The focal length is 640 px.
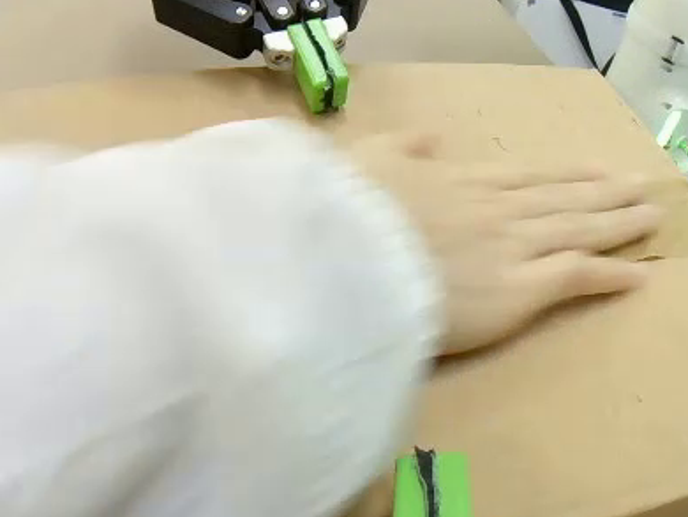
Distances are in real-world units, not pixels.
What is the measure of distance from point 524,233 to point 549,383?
55 mm

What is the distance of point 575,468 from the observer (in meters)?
0.17

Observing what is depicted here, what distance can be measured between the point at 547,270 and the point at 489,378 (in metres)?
0.04

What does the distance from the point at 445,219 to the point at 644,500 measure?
11.2 centimetres

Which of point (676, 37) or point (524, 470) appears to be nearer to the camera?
point (524, 470)

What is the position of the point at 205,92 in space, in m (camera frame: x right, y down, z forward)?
(-0.067, -0.080, 0.295)

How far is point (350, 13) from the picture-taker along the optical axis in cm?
30.5

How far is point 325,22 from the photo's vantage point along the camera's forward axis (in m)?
0.29

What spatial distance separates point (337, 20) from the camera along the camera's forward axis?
29.6 centimetres

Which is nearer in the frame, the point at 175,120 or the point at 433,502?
the point at 433,502

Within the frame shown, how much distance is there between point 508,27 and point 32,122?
1.707 feet

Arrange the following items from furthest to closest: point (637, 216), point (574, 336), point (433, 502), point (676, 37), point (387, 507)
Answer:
1. point (676, 37)
2. point (637, 216)
3. point (574, 336)
4. point (387, 507)
5. point (433, 502)

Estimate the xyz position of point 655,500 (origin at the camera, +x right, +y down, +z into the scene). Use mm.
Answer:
(93, 71, 164)

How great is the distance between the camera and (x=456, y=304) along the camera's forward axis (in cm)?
19.4

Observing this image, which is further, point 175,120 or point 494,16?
point 494,16

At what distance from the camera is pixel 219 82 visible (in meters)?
0.30

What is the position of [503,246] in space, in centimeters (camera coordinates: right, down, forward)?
(5.4, -0.5, 21.1)

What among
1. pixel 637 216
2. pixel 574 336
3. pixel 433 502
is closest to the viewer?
pixel 433 502

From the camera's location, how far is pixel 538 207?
23.2 cm

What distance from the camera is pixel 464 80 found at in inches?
12.40

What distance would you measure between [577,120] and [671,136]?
1.500 feet

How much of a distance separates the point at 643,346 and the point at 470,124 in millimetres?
134

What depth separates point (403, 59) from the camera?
0.55 meters
